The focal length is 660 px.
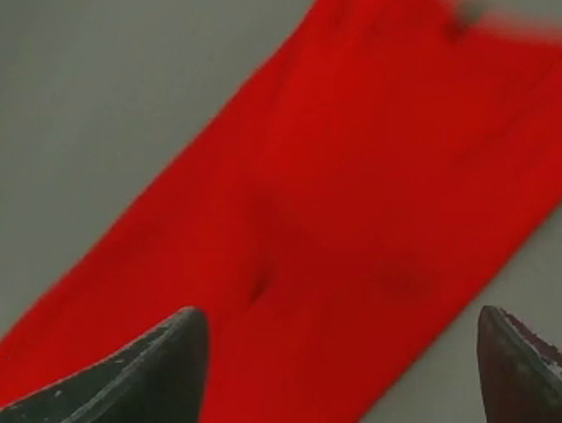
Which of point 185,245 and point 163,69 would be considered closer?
point 185,245

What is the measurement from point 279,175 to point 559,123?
0.184 metres

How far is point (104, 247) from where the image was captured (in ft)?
1.525

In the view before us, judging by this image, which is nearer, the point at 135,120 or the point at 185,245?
the point at 185,245

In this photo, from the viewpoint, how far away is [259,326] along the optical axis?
0.411 metres

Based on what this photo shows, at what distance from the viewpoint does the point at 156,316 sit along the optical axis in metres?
0.433

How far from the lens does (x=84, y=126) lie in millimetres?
509

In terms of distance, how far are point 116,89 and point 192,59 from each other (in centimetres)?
6.1

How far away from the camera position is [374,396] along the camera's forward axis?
0.383 meters

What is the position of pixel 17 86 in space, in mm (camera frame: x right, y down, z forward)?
(-203, -97, 539)

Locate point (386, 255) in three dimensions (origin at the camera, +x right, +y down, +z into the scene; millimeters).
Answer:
(66, 28, 404)

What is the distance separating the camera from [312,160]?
439 mm

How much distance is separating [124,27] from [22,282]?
21.0 cm

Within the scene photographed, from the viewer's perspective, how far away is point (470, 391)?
1.219 feet

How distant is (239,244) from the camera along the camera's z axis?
0.436 m

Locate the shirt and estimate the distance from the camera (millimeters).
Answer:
(343, 225), 416 millimeters

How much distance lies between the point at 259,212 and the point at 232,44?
0.143 m

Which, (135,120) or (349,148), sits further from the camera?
(135,120)
